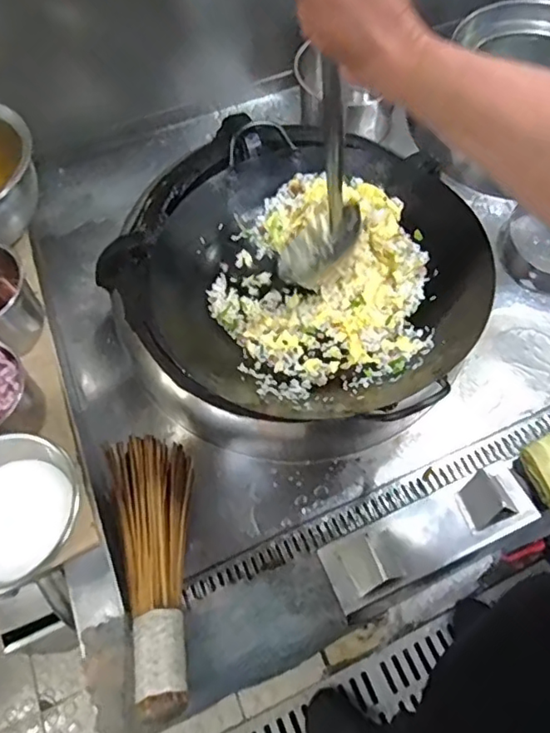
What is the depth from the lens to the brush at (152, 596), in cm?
63.0
